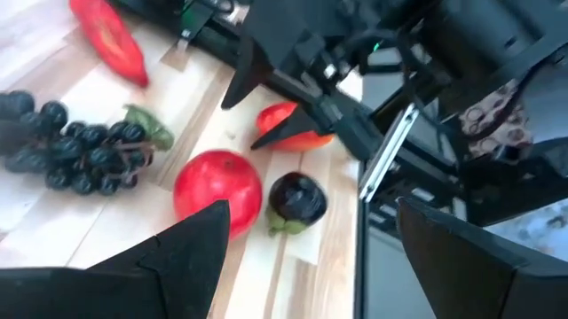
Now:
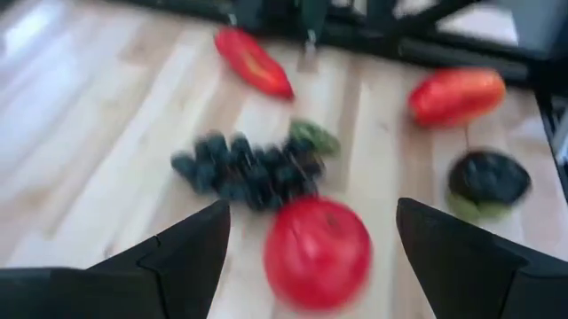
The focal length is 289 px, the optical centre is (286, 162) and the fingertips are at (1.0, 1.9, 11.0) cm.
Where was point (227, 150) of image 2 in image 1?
[34, 113]
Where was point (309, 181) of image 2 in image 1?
[129, 170]
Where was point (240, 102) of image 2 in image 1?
[83, 71]
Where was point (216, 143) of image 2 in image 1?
[17, 103]
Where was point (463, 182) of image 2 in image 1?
[277, 197]
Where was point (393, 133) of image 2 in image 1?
[237, 143]
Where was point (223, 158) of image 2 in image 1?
[24, 120]
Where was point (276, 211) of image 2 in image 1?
[79, 193]
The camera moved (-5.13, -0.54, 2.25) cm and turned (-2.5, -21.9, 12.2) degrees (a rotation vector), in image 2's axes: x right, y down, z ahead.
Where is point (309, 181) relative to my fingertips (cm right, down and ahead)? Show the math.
In image 1: (129, 170)
Lens distortion: small
Corrected for the turn = (129, 170) rotated by (2.5, 21.9, -12.2) degrees = (255, 175)
Disparity in x = 255 − 309 = -54 px
Pixels from centre = 255 − 286 = -31 px
Depth = (focal length × move right − pixels from centre × move ahead) / disparity = (289 × (-5.13) − (-31) × 2.25) / (-54) = (-1482.57 − (-69.75)) / (-54) = -1412.82 / (-54) = 26.2 cm
Right of the camera = (x − centre x) × depth / focal length = (309 − 286) × 26.2 / 289 = 2.1 cm
Down from the camera = (y − centre y) × depth / focal length = (181 − 162) × 26.2 / 289 = 1.7 cm
Offset = (right, down, depth) − fingertips = (2.1, 1.7, 26.2) − (1.0, 1.9, 11.0) = (1.1, -0.2, 15.2) cm
Between the fingers? no
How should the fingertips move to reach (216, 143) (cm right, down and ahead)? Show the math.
In image 1: (17, 103)
Lens distortion: small
Corrected for the turn = (17, 103) rotated by (2.5, 21.9, -12.2) degrees = (168, 140)
Disparity in x = 168 − 216 = -48 px
Pixels from centre = 168 − 286 = -118 px
Depth = (focal length × move right − pixels from centre × move ahead) / disparity = (289 × (-5.13) − (-118) × 2.25) / (-48) = (-1482.57 − (-265.5)) / (-48) = -1217.07 / (-48) = 25.4 cm
Right of the camera = (x − centre x) × depth / focal length = (216 − 286) × 25.4 / 289 = -6.2 cm
Down from the camera = (y − centre y) × depth / focal length = (143 − 162) × 25.4 / 289 = -1.7 cm
Offset = (right, down, depth) − fingertips = (-6.2, -1.7, 25.4) − (1.0, 1.9, 11.0) = (-7.2, -3.6, 14.4) cm
Between the fingers? no
